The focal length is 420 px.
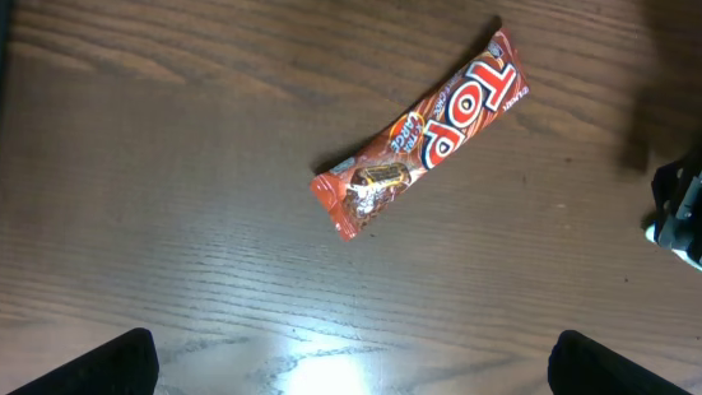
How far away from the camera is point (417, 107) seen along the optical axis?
29.6 cm

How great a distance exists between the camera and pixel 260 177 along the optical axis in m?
0.299

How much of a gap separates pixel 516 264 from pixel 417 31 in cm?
19.4

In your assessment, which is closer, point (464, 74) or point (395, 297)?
point (464, 74)

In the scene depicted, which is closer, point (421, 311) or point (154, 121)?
point (154, 121)

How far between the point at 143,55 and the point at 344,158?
15.4 centimetres

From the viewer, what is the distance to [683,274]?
1.123 feet

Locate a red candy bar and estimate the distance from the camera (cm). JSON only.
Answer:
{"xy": [431, 130], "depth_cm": 28.5}

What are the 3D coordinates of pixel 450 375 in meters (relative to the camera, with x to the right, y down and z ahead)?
(0.081, 0.145, 0.333)

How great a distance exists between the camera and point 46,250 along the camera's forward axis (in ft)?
0.954

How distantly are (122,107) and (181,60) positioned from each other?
5.2 cm

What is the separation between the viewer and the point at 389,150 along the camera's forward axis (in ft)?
0.952

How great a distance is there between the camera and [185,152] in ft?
0.959

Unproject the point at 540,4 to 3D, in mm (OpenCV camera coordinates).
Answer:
(139, -141, 304)

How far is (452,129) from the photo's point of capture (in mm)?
282

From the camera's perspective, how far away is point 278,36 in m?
0.289

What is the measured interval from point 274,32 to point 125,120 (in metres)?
0.120

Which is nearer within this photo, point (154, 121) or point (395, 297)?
point (154, 121)
